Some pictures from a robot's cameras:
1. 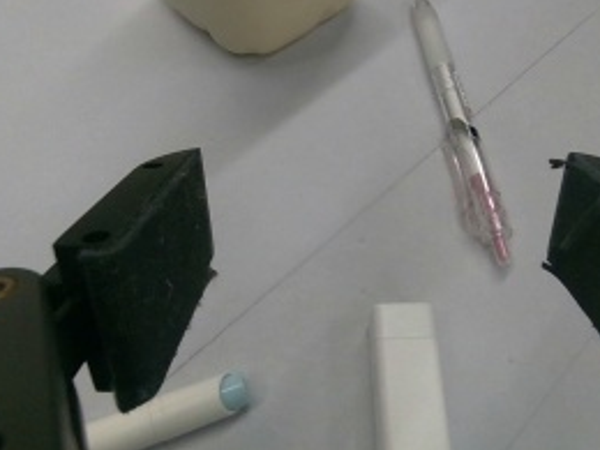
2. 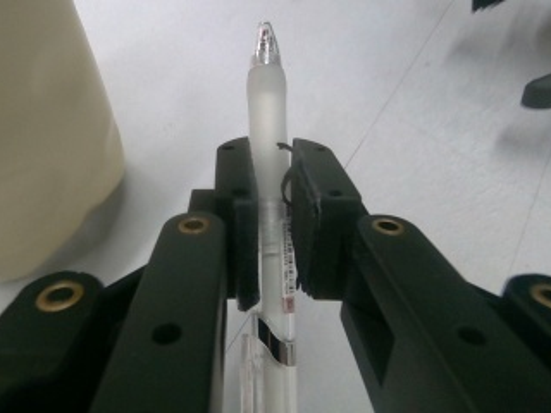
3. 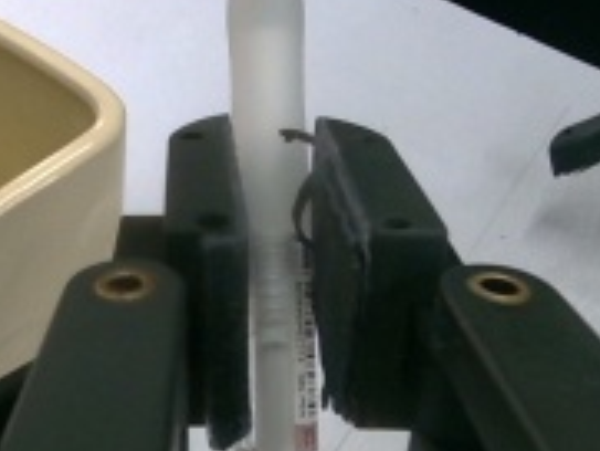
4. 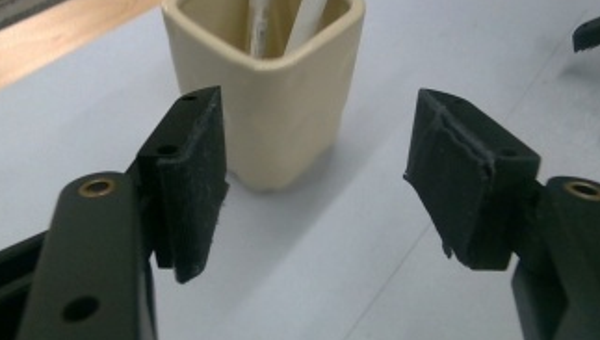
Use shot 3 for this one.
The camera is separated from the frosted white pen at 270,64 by 4.1 inches.
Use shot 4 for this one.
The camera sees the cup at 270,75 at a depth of 6.7 inches.
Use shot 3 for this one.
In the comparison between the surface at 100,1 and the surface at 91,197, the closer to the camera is the surface at 91,197.
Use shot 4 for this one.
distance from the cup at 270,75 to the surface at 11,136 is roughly 8.4 inches
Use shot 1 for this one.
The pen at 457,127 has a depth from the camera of 8.3 inches.
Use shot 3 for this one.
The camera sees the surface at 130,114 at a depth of 13.7 inches.
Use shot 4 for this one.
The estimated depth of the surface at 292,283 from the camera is 8.9 inches.
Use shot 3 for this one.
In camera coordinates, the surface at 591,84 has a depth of 18.4 inches.
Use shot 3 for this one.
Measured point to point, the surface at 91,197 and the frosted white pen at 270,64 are 3.5 inches apart.
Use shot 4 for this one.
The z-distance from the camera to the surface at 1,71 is 13.1 inches.
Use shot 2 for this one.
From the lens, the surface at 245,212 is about 3.2 inches away.
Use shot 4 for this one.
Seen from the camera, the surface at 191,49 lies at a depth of 7.2 inches.
